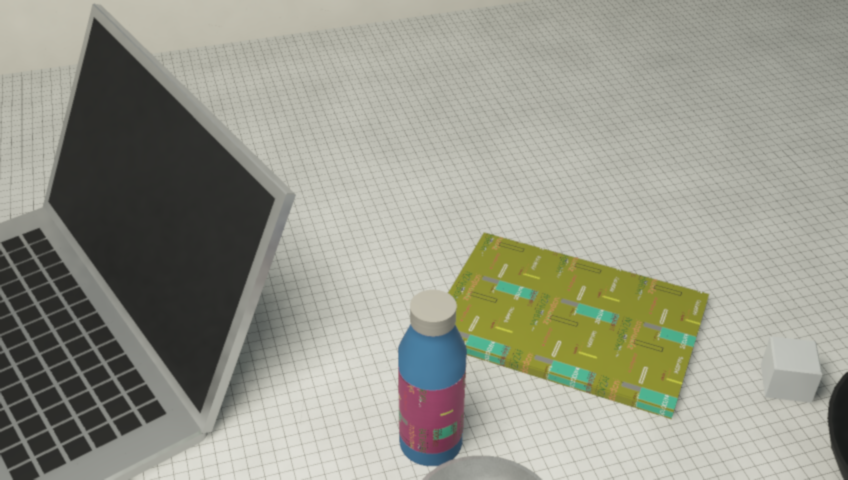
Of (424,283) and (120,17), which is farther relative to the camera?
(120,17)

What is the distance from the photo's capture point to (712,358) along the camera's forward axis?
2.617 ft

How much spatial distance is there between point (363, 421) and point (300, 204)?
0.886 feet

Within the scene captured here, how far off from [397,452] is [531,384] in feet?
0.399

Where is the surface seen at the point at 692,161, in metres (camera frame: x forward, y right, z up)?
(1.002, 0.269, 0.079)

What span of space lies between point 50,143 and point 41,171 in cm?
4.8

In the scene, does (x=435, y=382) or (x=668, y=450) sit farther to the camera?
(x=668, y=450)

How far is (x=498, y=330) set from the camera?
0.807 metres

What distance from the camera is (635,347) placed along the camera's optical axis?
794 millimetres

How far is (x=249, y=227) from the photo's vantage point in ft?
2.222

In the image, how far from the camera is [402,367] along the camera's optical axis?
0.665m

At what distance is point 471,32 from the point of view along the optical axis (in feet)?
3.938

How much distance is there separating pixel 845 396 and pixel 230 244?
1.465 feet

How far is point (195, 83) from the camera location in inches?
43.63

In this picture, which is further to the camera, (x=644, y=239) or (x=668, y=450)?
(x=644, y=239)

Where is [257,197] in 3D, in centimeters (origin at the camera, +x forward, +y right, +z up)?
(67.0, -11.2, 2.8)

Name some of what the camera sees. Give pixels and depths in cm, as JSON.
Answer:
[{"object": "block", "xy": [791, 369], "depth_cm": 74.4}, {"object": "book", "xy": [578, 322], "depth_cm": 81.4}]

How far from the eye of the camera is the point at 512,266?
2.841 ft
